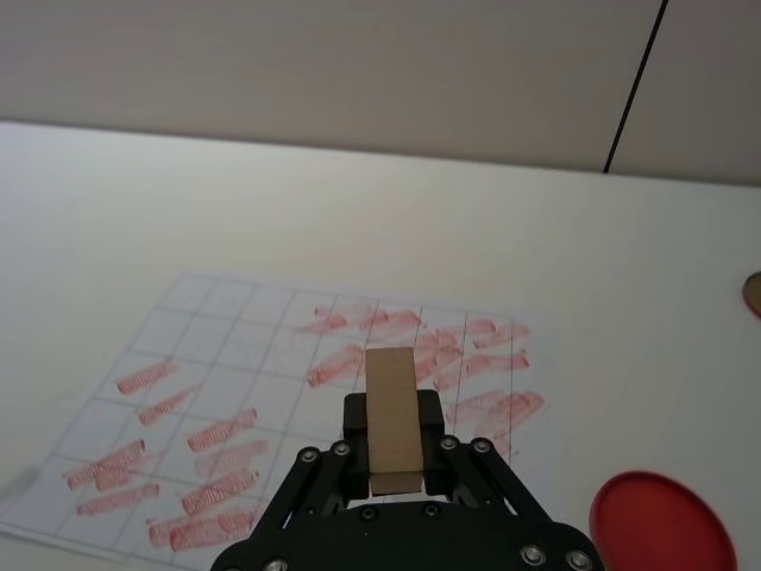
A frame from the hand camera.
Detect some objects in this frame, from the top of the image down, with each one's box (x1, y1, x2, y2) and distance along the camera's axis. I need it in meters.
- white grid paper: [0, 274, 552, 571]; 0.311 m
- red round lid: [590, 471, 737, 571]; 0.235 m

